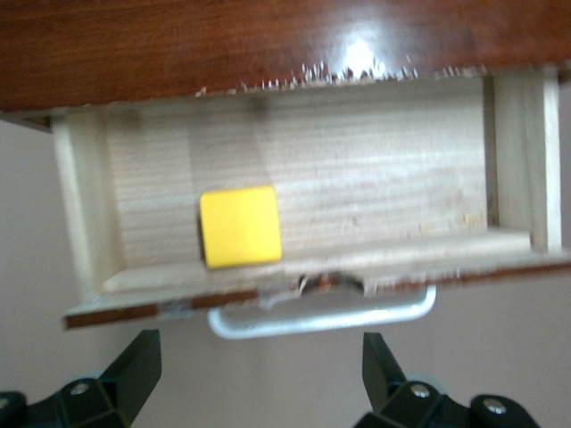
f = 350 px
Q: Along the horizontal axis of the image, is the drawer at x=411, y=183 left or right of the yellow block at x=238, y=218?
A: right
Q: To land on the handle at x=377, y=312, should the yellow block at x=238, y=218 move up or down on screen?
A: down
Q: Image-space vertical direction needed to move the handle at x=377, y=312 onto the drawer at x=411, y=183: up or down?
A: up
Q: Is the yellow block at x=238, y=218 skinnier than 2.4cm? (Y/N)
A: N
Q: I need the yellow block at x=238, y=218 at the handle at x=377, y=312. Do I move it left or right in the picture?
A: right
